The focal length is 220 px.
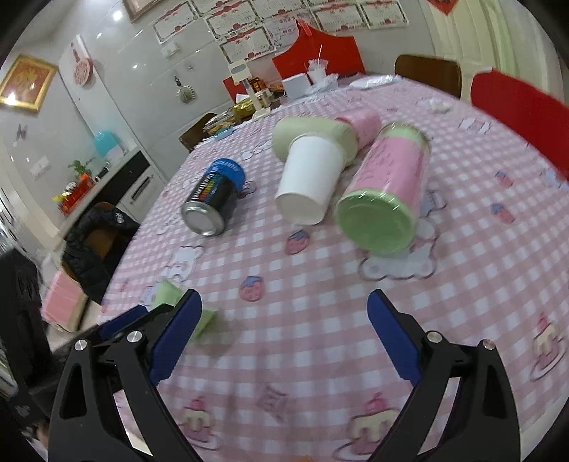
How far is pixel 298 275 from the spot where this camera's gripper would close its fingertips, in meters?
0.071

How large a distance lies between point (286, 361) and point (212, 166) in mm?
279

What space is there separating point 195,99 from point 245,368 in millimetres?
1385

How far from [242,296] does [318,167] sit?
14.9cm

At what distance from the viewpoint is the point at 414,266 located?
157 millimetres

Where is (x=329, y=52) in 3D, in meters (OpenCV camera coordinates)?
(0.213, -0.823, 0.740)

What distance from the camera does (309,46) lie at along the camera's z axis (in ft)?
2.372

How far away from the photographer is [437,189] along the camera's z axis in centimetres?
19.8

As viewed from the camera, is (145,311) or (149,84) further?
(149,84)

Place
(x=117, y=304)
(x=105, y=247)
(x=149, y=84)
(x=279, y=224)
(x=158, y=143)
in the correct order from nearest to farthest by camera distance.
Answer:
(x=279, y=224), (x=117, y=304), (x=105, y=247), (x=149, y=84), (x=158, y=143)

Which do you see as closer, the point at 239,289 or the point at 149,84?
the point at 239,289

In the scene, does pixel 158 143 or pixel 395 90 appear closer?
pixel 395 90

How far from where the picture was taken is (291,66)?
0.812m

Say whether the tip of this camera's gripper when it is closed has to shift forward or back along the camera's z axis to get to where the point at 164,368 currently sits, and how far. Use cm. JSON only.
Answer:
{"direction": "back", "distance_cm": 6.4}

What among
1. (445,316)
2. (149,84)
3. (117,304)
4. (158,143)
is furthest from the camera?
(158,143)

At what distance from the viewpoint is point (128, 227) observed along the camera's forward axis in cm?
88.4

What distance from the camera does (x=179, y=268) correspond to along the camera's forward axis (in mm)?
278

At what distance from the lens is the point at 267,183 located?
0.337m

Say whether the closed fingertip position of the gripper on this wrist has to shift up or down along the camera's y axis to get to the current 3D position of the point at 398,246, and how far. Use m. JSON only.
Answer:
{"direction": "up", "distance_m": 0.025}

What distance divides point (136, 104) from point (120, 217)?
811 mm

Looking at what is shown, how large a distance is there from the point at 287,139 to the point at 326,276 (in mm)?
193

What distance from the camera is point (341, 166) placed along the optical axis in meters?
0.239

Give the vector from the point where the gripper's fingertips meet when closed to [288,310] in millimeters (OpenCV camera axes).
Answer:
(3, 30, 49)

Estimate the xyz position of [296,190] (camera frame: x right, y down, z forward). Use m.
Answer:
(0.012, -0.039, 0.203)

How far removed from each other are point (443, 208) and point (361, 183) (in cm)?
11.0

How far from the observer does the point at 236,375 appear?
15.1 cm

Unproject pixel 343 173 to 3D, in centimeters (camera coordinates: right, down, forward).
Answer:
(8.1, -7.8, 28.0)
